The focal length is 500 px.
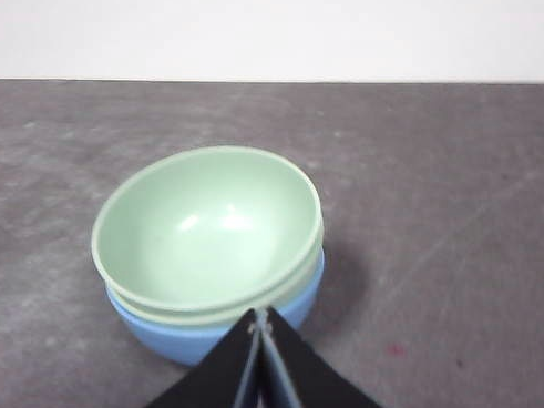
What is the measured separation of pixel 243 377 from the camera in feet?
0.301

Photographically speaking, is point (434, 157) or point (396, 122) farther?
point (396, 122)

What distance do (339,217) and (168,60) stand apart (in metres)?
0.458

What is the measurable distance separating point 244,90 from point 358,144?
0.806 ft

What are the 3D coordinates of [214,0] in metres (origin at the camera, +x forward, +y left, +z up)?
(0.711, 0.081, 0.284)

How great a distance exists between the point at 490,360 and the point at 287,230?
0.482 feet

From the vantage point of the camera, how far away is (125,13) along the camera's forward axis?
29.35 inches

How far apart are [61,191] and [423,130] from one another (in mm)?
403

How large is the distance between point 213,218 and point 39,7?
59.2 centimetres

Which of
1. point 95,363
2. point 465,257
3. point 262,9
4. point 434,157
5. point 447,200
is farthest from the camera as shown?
point 262,9

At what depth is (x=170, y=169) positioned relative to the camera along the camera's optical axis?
0.340 meters

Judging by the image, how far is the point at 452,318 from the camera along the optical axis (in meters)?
0.331

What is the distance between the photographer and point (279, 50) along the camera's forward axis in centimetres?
73.0

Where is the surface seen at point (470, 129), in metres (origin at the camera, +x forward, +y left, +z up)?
(0.574, -0.223, 0.084)

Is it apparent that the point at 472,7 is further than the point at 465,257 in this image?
Yes

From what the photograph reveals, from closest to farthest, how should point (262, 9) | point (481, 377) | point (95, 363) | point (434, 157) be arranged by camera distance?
point (481, 377), point (95, 363), point (434, 157), point (262, 9)

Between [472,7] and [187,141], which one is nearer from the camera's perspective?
[187,141]

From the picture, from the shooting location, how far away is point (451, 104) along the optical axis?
2.094 feet

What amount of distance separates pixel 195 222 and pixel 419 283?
168 mm

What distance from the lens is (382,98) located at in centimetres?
67.5

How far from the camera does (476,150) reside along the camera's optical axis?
530 mm

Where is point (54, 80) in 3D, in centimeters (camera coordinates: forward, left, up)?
(84.0, 36.3, 20.6)

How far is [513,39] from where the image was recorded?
658 mm
